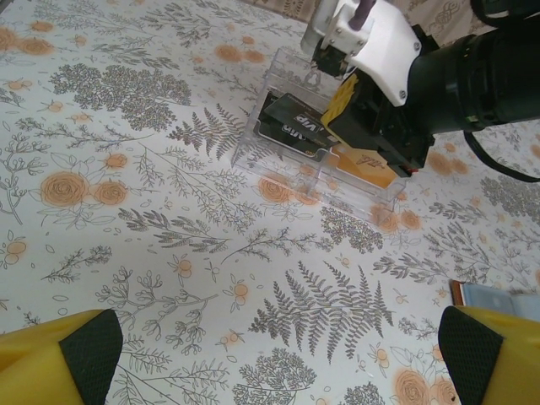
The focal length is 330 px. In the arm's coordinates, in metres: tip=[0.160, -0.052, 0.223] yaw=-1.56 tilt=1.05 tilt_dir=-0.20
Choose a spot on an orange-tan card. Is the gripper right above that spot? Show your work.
Orange-tan card: at (371, 169)
Spot straight below the gripper: (191, 379)
Gap right in the picture ~ 0.180 m
Gap up in the picture ~ 0.222 m
Picture right, in the arm's axes = (cos(yaw), sin(yaw)) = (cos(-1.56), sin(-1.56)) = (0.011, -1.000)
Picture up, in the arm's axes = (-sin(yaw), cos(yaw)) = (1.000, 0.011)
Move = gap right * picture right + gap up * picture up = 0.180 * (0.011, -1.000) + 0.222 * (1.000, 0.011) = (0.224, -0.178) m
Goal = tip + move = (0.160, -0.052) + (0.224, -0.178) = (0.384, -0.230) m
Distance to move = sqrt(0.224**2 + (-0.178)**2) = 0.286 m
Lined up (within 0.02 m)? 0.286 >= 0.02, so no
